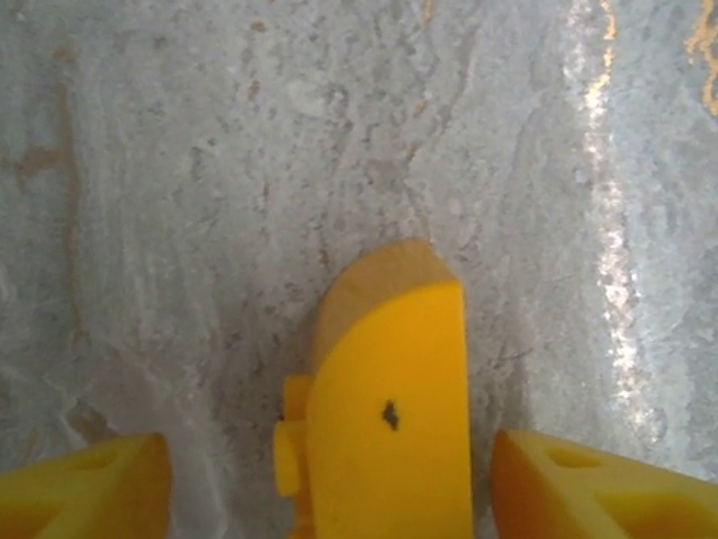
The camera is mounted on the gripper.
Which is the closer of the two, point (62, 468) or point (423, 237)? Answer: Point (62, 468)
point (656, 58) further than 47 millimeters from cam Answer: Yes
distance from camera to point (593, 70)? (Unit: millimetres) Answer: 93 millimeters
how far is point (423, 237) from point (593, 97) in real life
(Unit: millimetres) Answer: 34 millimeters
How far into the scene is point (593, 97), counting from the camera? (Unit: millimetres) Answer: 94 millimeters
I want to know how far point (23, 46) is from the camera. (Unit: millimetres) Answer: 87 millimeters
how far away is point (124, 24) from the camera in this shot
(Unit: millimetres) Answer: 88 millimeters
